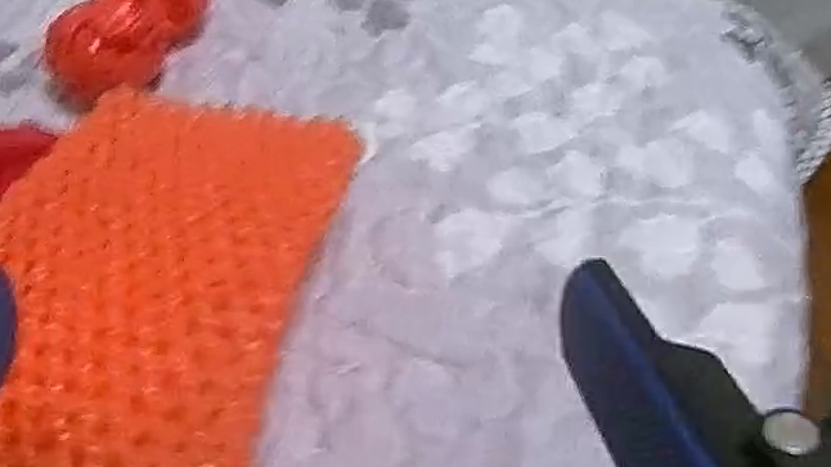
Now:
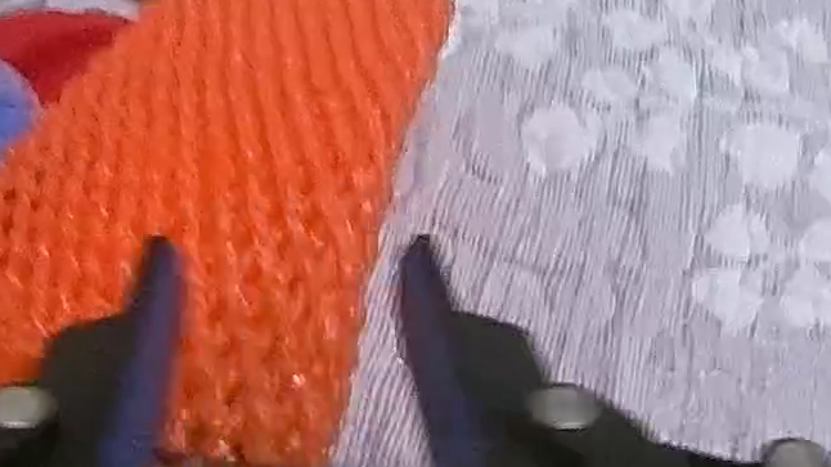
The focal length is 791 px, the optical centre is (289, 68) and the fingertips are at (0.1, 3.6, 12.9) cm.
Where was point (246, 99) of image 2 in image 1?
[168, 214]
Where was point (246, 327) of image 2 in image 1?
[162, 420]
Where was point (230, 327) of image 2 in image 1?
[147, 420]
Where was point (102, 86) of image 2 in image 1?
[37, 196]
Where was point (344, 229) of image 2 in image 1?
[252, 340]
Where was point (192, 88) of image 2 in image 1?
[120, 202]
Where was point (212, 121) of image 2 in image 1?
[137, 235]
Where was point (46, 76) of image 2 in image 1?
out of view
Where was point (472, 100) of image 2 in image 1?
[386, 206]
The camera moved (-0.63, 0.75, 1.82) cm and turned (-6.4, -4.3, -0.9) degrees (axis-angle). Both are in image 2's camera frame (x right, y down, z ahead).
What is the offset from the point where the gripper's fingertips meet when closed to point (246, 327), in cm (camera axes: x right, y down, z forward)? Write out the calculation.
Match in image 1: (162, 420)
Lens distortion: too large to triangulate
Depth by eye ≈ 13.9 cm
Right of the camera ≈ -0.8 cm
Down from the camera ≈ 4.7 cm
Offset = (right, down, depth) - fingertips = (-0.8, 4.7, 13.9) - (0.1, 3.6, 12.9) = (-0.9, 1.1, 1.0) cm
Would the fingertips close on that exact spot? maybe
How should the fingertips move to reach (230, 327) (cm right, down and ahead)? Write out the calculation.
Match in image 1: (147, 420)
Lens distortion: too large to triangulate
Depth by eye ≈ 13.8 cm
Right of the camera ≈ -1.1 cm
Down from the camera ≈ 4.7 cm
Offset = (right, down, depth) - fingertips = (-1.1, 4.7, 13.8) - (0.1, 3.6, 12.9) = (-1.2, 1.1, 0.9) cm
Would the fingertips close on that exact spot? maybe
